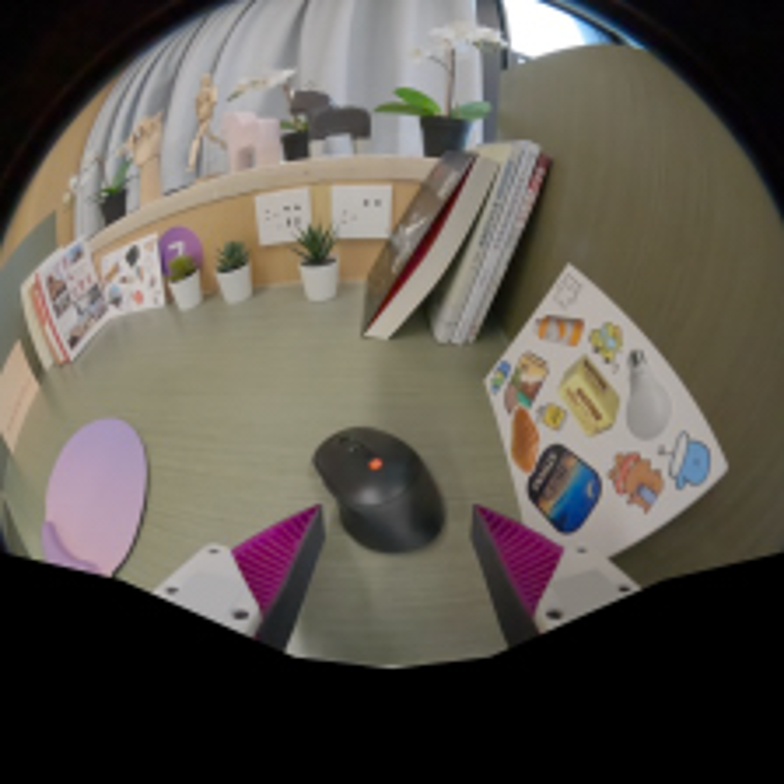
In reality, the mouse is 0.062 meters wide.
